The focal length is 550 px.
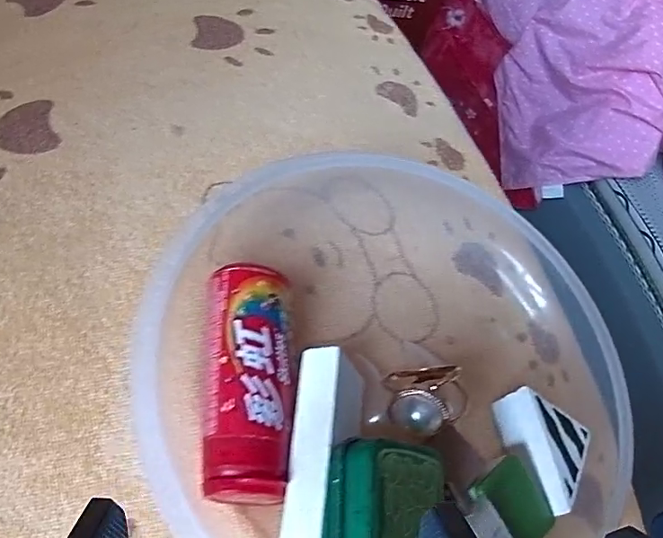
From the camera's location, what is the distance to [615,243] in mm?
1024

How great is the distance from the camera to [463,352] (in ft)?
0.865

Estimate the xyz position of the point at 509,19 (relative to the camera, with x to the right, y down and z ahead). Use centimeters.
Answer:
(42.0, -59.2, 115.8)

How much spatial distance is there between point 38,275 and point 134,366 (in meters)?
0.077

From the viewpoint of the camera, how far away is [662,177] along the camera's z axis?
109.8 cm

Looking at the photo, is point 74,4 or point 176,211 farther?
point 74,4

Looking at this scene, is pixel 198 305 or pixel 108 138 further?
pixel 108 138

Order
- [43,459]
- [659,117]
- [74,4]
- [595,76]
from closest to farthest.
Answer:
[43,459]
[74,4]
[659,117]
[595,76]

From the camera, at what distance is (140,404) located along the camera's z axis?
6.72 inches

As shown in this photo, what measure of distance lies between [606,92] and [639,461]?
74.2cm

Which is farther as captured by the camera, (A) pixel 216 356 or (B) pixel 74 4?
(B) pixel 74 4

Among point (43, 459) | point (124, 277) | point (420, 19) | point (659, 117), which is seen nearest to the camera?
point (43, 459)

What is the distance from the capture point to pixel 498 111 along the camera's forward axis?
1.218m

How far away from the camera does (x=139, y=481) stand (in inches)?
7.29

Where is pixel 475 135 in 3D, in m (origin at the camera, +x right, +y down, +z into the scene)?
(0.351, -0.332, 1.297)

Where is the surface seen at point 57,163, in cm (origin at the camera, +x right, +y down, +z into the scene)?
(-13.3, -5.7, 24.9)

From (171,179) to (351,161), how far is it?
0.288 ft

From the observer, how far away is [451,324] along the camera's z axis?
10.63 inches

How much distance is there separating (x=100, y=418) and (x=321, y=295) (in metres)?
0.112

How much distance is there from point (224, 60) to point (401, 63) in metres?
0.131

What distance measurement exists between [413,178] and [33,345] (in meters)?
0.194

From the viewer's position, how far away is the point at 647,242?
993 millimetres

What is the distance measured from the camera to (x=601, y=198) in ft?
3.528
